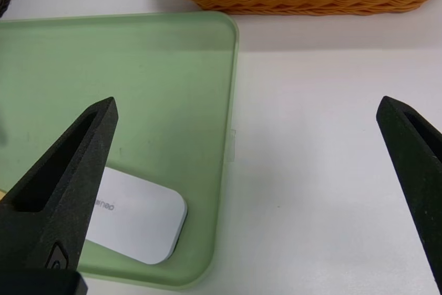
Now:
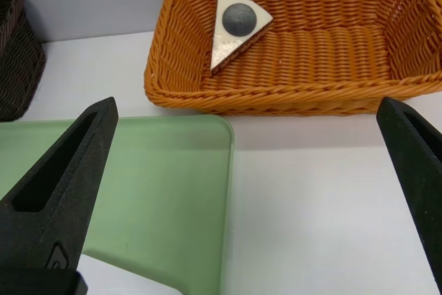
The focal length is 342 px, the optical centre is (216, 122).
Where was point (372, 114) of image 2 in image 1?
[397, 14]
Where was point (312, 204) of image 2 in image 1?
[323, 108]
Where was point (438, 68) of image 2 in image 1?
out of view
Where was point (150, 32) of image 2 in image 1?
out of view
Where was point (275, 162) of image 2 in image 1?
[283, 65]
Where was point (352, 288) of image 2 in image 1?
[361, 192]
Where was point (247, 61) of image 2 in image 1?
out of view
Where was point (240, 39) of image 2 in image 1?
out of view
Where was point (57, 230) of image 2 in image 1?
on the gripper
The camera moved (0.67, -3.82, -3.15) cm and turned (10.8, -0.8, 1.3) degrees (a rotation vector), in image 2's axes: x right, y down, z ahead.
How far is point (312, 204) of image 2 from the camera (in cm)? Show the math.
Match in image 1: (323, 108)
Lens distortion: small
With the camera's turn undone = (323, 108) rotated by (-10.8, 0.8, -1.3) degrees = (330, 170)
Shift in y = 170 - 204 = -34 px
Pixels from centre = 170 - 122 = 48 px
Depth = (focal length × move down - pixels from centre × move ahead) / shift = (342 × (-3.82) - 48 × (-3.15)) / (-34) = (-1306.44 - (-151.2)) / (-34) = -1155.24 / (-34) = 34.0 cm
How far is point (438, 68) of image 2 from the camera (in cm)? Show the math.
Match in image 1: out of view, so can't triangulate
Estimated depth ≈ 29.9 cm
